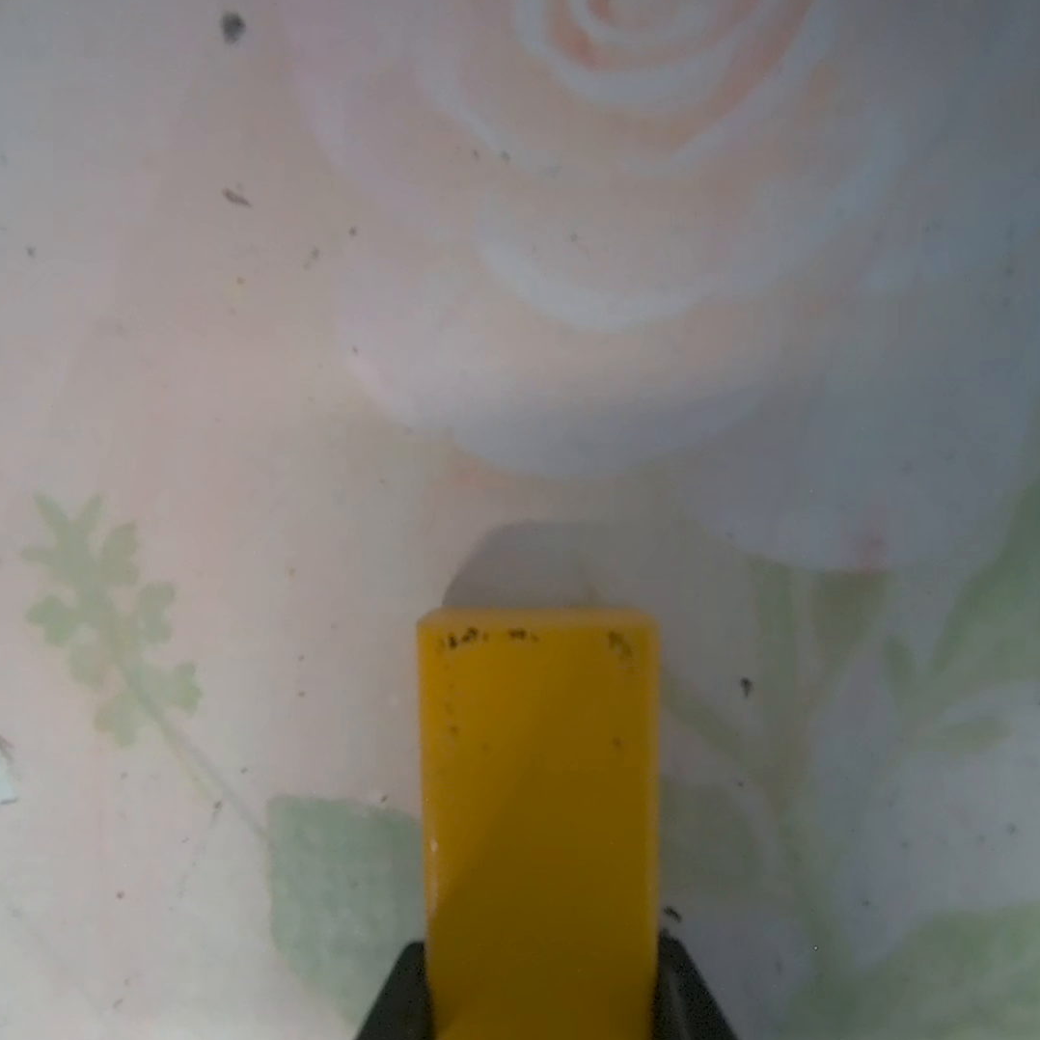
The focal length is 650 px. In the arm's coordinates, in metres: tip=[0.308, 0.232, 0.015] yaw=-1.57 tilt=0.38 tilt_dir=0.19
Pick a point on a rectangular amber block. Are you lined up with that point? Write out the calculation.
Rectangular amber block: pixel (537, 798)
Going straight down, the gripper lands at: (549, 960)
Error right in the image ≈ -0.001 m
Error up in the image ≈ 0.029 m
Image right, in the arm's axes = (cos(yaw), sin(yaw)) = (cos(-1.57), sin(-1.57)) = (0.001, -1.000)
Image up, in the arm's axes = (-sin(yaw), cos(yaw)) = (1.000, 0.001)
Move = error right · image right + error up · image up = -0.001 · (0.001, -1.000) + 0.029 · (1.000, 0.001) = (0.029, 0.001) m
Goal = tip + move = (0.308, 0.232) + (0.029, 0.001) = (0.337, 0.233) m
Length of the move = √(0.029² + 0.001²) = 0.029 m
Lined up (within 0.02 m)? 0.029 ≥ 0.02, so no
